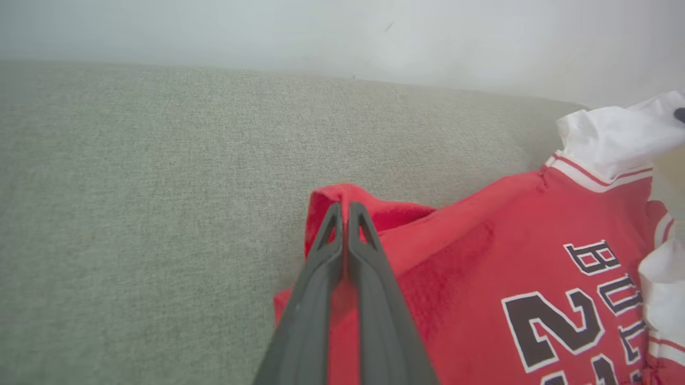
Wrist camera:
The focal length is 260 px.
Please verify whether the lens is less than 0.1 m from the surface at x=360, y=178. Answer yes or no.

no

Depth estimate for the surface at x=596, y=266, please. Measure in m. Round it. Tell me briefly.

0.21 m from the camera.

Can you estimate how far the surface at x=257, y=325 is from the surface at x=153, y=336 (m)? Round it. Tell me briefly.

Around 0.05 m.

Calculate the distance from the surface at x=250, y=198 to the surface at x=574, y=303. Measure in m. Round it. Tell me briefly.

Just about 0.24 m.

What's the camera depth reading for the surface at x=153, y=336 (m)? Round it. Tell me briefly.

Roughly 0.11 m from the viewpoint.

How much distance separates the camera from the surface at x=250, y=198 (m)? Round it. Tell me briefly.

0.16 m from the camera.

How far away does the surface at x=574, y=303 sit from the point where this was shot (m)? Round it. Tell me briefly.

Depth: 0.19 m.

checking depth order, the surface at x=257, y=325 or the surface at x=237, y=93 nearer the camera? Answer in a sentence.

The surface at x=257, y=325 is nearer.

